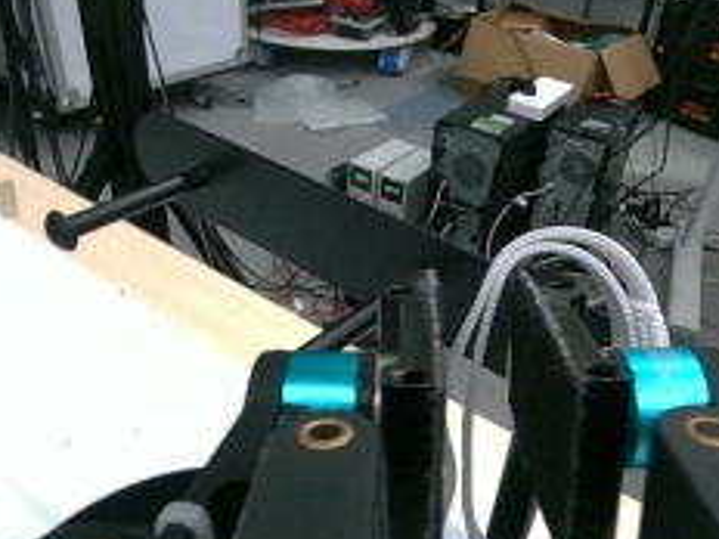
Input: i need the depth for pixel (x=605, y=184)
(in cm)
Output: 159.9 cm
Input: I want to know how far pixel (x=605, y=184) is from pixel (x=432, y=373). (in cm)
Output: 164.3 cm
Input: How far away from the viewer does pixel (x=44, y=429) sit? (in cm)
Output: 33.4 cm
